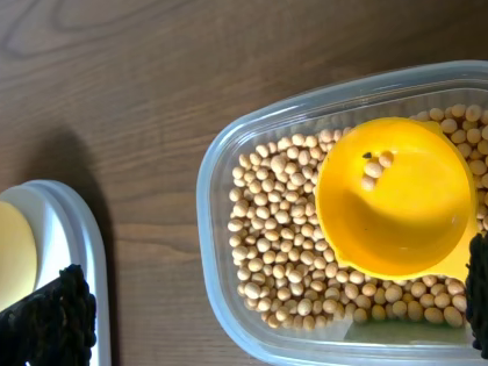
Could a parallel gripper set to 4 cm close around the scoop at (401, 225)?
no

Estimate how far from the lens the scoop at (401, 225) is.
roughly 172 mm

